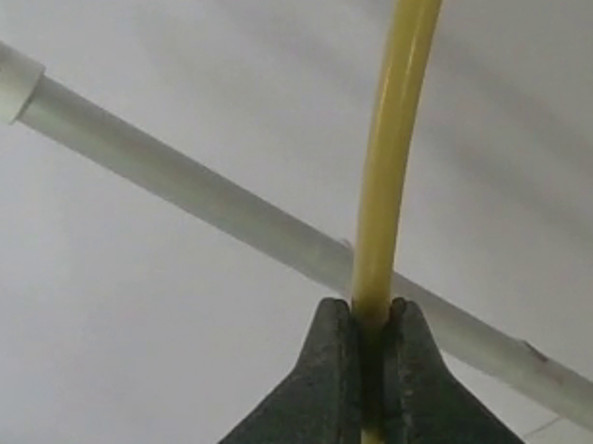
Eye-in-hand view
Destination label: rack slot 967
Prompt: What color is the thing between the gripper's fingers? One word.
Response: Yellow

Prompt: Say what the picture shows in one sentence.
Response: A dark gripper holds a thin yellow rod in front of a diagonal white bar and a pale background.

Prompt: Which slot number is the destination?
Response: Slot 967

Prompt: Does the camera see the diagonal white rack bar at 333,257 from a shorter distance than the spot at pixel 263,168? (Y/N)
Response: Y

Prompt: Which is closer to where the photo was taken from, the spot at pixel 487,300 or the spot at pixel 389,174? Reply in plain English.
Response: I'd say the spot at pixel 389,174.

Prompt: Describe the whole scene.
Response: Two dark gripper fingers at the bottom close around a slightly curved yellow rod that runs up out of view. Behind it, a whitish bar slopes from the upper left to the lower right, with a wider white fitting at its left end. The background is a plain pale surface with soft shadows.

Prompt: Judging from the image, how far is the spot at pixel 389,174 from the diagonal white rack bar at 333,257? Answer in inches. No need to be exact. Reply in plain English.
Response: Close to 9 inches.

